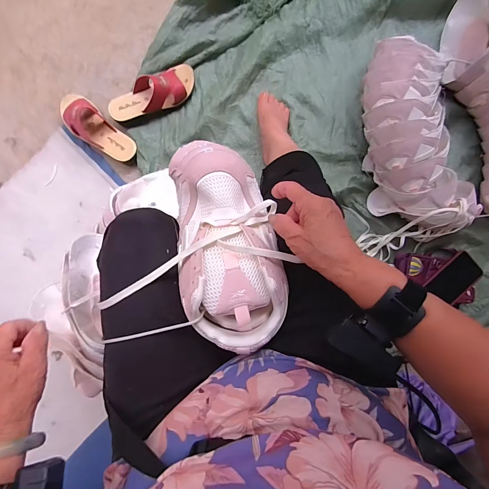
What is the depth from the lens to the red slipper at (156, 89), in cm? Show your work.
Edge pixels: (107, 107), (194, 81)
Physical size parallel to the image plane ≈ 22.5 cm
Size in the image = √((194 - 107)² + (107 - 81)²) = 91 px
Focal length ≈ 300 px
Distance = focal length × physical size / size in the image = 300 × 22.5 / 91 = 74.2 cm
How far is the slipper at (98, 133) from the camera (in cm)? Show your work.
Edge pixels: (61, 99), (130, 162)
Physical size parallel to the image plane ≈ 22.9 cm
Size in the image = √((130 - 61)² + (162 - 99)²) = 93 px
Distance = focal length × physical size / size in the image = 300 × 22.9 / 93 = 73.9 cm
